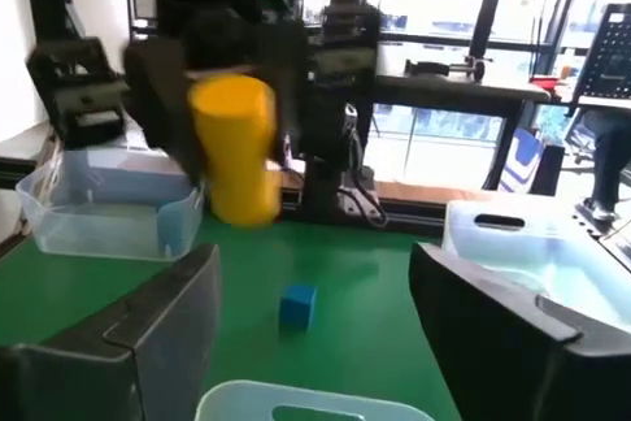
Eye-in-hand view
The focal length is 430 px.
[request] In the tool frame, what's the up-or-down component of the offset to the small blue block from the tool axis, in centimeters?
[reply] down 18.7
